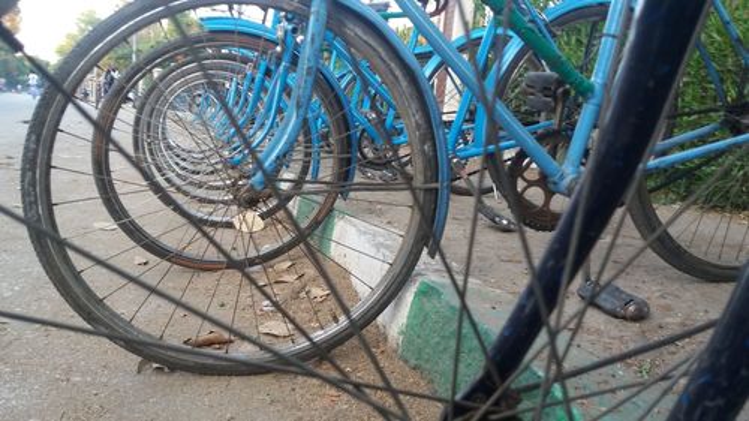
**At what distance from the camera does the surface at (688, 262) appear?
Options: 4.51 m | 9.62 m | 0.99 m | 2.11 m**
2.11 m

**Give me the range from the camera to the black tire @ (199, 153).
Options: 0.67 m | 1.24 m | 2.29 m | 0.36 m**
2.29 m

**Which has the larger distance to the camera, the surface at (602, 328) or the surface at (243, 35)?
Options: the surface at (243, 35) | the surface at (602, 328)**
the surface at (243, 35)

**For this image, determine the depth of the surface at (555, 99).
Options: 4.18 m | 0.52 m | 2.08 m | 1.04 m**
2.08 m

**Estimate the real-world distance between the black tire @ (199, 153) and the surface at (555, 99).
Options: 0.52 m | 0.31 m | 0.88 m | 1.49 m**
0.88 m

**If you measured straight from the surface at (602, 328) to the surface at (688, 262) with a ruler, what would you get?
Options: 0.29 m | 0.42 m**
0.42 m

